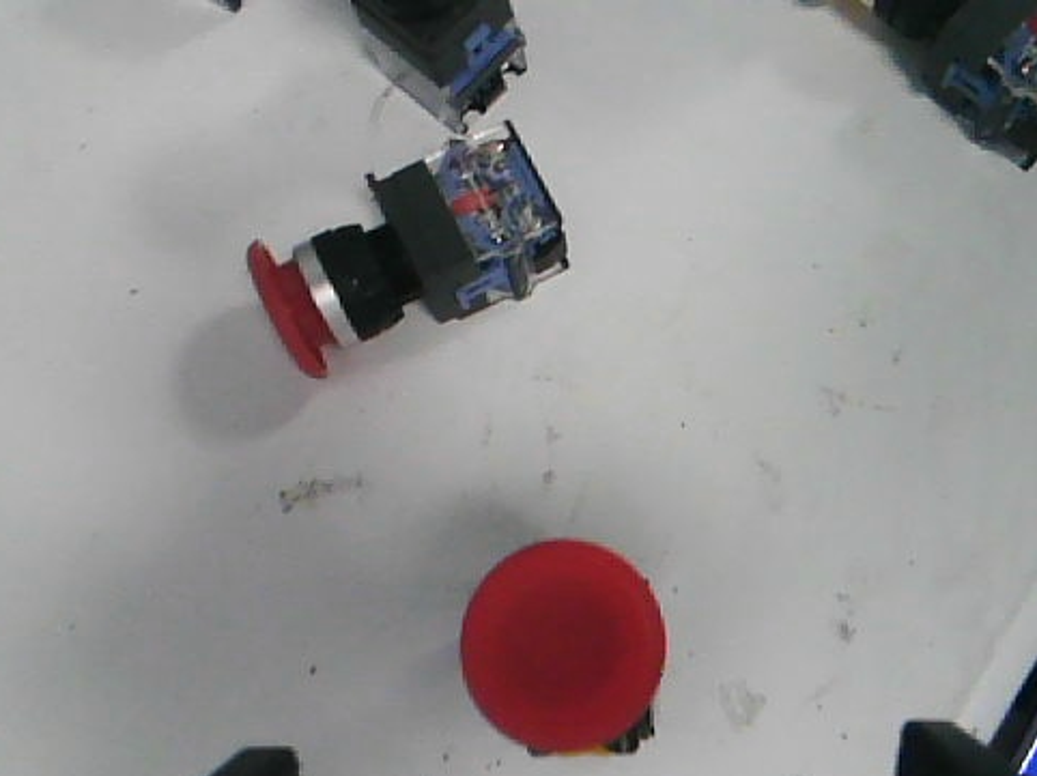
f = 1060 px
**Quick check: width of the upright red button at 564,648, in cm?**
Close to 3.7 centimetres.

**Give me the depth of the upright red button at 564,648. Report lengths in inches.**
7.6 inches.

